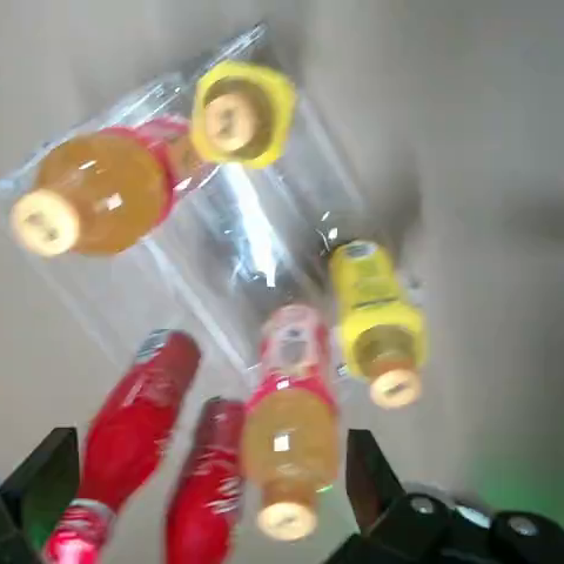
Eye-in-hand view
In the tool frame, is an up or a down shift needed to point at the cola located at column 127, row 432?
Down

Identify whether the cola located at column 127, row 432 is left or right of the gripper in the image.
Left

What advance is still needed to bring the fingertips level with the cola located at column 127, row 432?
About 4.4 inches

